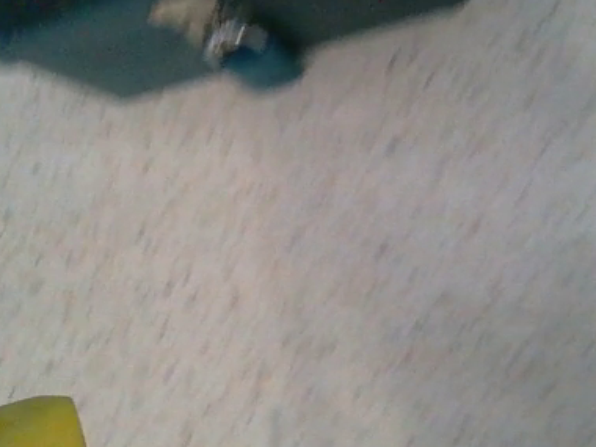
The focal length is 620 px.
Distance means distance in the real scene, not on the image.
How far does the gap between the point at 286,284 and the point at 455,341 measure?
0.222ft

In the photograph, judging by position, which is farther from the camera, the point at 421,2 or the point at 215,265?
the point at 215,265

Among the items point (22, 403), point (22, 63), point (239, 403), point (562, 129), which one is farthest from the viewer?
point (239, 403)

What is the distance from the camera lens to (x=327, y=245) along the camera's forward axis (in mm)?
233

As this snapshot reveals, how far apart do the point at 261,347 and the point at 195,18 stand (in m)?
0.123

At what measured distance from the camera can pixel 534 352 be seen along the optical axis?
0.200 meters

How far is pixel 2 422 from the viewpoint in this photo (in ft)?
0.284

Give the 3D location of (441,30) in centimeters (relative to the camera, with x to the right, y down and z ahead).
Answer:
(5.3, -7.1, 22.0)

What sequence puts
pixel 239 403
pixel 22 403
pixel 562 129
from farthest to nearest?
pixel 239 403
pixel 562 129
pixel 22 403

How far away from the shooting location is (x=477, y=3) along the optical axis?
0.215m

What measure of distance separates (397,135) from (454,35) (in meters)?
0.042

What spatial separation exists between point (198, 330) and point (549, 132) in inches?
6.09

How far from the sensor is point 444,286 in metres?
0.213

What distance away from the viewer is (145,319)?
265 mm

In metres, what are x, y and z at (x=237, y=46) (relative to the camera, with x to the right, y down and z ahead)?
(-0.021, -0.062, 0.215)

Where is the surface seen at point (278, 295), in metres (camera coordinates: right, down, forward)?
(-0.007, 0.028, 0.240)

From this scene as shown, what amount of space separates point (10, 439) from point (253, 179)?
0.172 meters

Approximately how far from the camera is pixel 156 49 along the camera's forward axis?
22.3cm

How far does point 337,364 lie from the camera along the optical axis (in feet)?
0.749

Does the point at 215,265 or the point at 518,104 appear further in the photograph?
the point at 215,265

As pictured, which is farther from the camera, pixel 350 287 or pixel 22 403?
pixel 350 287

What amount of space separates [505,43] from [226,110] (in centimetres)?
11.4

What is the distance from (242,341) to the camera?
0.245 metres
